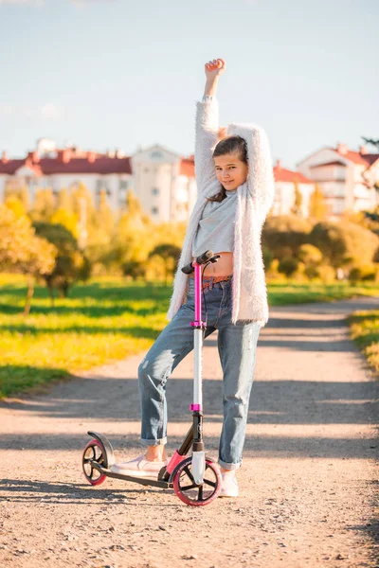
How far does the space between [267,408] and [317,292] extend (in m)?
35.6

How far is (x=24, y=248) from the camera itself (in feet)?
102

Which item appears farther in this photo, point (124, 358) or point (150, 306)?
point (150, 306)

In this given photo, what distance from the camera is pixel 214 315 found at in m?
5.69

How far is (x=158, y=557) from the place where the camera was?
4438 millimetres

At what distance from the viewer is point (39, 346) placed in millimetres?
15328

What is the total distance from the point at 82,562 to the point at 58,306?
31.2m

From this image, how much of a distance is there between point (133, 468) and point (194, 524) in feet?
2.69

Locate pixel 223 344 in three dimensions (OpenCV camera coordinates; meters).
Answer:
(0.20, 0.36, 5.77)

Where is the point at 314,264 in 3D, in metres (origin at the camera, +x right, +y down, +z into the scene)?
(7.42, -1.16, 58.28)

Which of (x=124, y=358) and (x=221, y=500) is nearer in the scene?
(x=221, y=500)

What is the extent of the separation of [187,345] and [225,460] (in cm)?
72

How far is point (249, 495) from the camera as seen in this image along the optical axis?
5.80 m

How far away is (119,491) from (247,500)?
780 millimetres

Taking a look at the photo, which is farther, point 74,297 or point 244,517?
point 74,297

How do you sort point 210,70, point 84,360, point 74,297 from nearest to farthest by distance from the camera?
point 210,70
point 84,360
point 74,297

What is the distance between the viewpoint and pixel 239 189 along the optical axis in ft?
18.6

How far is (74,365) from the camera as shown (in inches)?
515

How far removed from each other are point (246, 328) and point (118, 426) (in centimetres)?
317

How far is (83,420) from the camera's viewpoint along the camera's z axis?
8906 millimetres

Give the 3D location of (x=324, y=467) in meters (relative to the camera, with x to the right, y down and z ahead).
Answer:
(0.94, 1.27, 6.79)

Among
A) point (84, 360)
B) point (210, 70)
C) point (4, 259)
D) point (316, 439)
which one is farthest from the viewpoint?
point (4, 259)

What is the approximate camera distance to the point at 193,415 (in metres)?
5.54
